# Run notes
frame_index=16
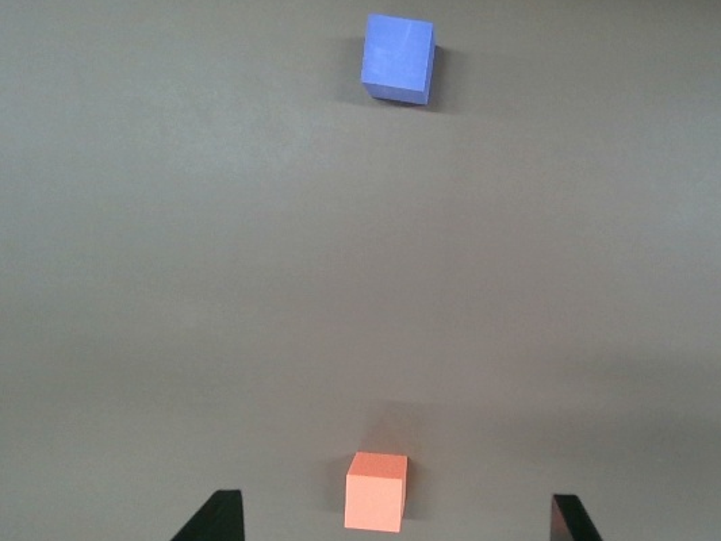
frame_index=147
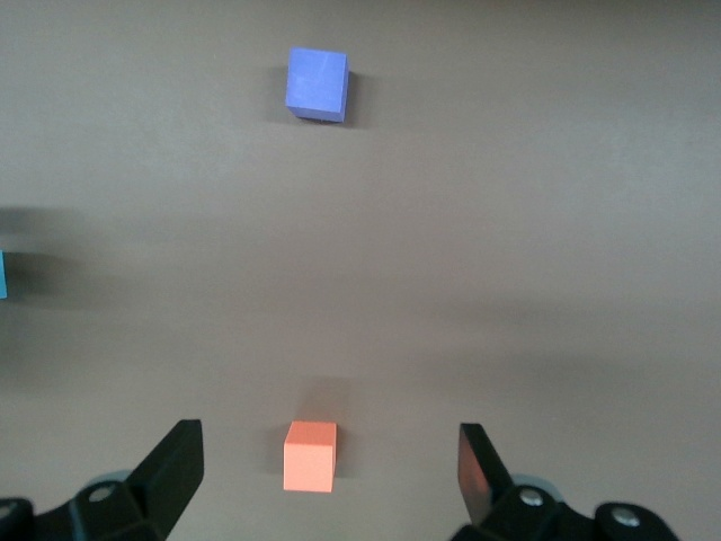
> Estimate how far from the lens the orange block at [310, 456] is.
Around 53.6cm.
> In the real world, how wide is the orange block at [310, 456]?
Around 6.4cm.
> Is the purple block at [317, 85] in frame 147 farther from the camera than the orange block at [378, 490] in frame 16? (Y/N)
N.
